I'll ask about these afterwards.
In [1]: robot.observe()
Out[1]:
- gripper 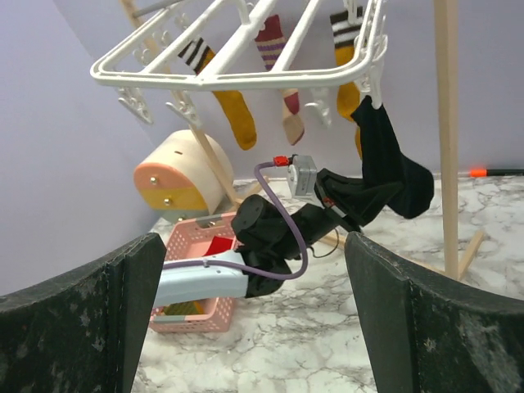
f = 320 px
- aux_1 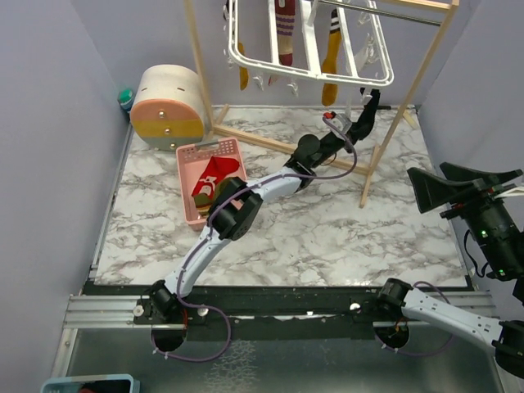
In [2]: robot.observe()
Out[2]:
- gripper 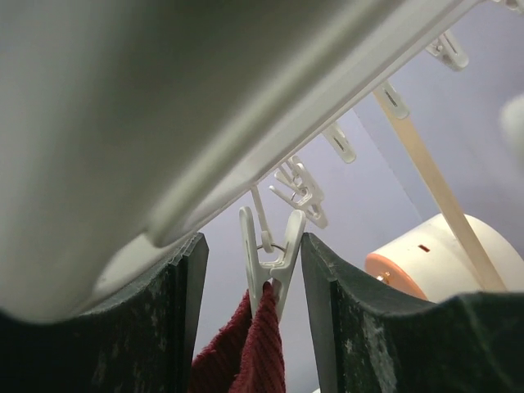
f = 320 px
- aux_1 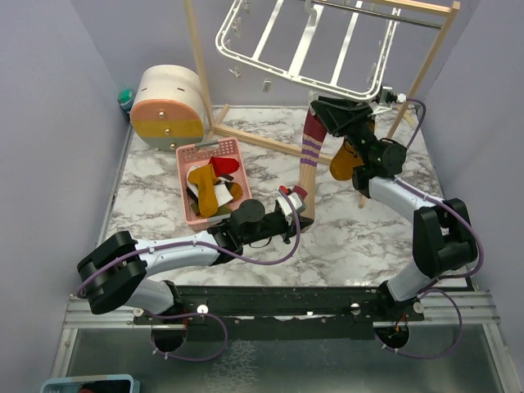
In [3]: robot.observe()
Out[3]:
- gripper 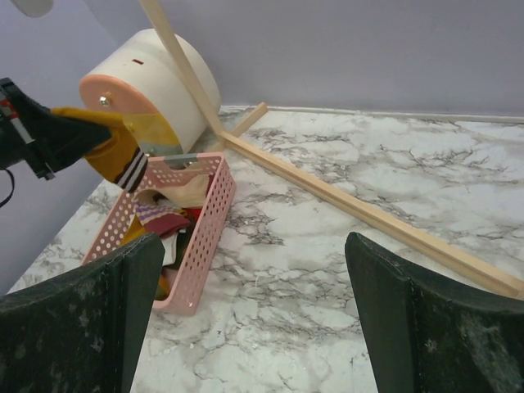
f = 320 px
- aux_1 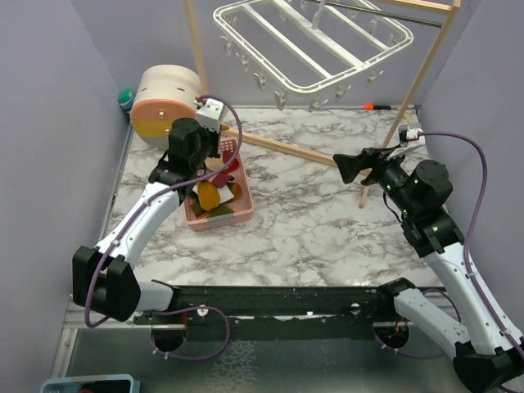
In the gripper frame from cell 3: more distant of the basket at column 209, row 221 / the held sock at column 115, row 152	The basket.
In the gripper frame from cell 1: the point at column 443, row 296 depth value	73 mm.
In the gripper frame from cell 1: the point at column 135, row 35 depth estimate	498 mm.
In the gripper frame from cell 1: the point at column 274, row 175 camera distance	1030 mm.
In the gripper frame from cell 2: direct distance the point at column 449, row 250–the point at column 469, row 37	322 mm.
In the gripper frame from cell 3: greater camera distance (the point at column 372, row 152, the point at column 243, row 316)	The point at column 372, row 152.
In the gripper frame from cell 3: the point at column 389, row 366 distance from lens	98 mm.
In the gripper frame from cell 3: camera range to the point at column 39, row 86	718 mm.
